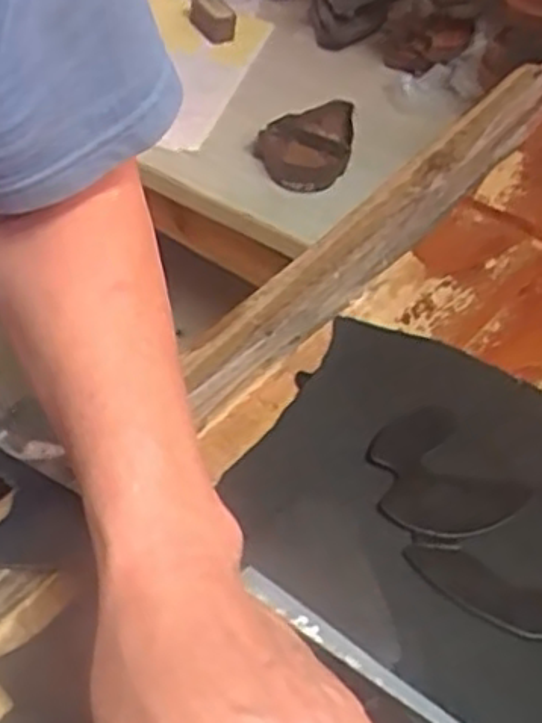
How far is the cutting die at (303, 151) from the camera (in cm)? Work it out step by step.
Edges: (252, 146), (351, 146)
Real span: about 11.5 cm
Span in the image = 351 - 252 = 99 px
Focal length: about 880 px
Depth = focal length * real span / span in the image = 880 * 11.5 / 99 = 102.2 cm
